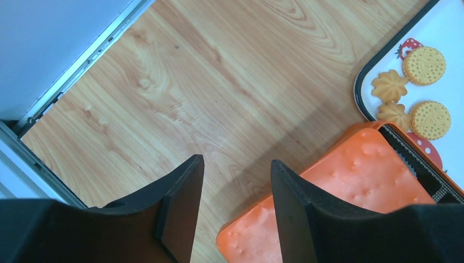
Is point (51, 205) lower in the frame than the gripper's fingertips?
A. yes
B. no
A.

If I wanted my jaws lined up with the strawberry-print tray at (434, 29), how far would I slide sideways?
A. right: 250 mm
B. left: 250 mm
A.

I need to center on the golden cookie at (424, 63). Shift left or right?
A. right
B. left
A.

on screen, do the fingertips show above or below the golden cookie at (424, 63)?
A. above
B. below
B.

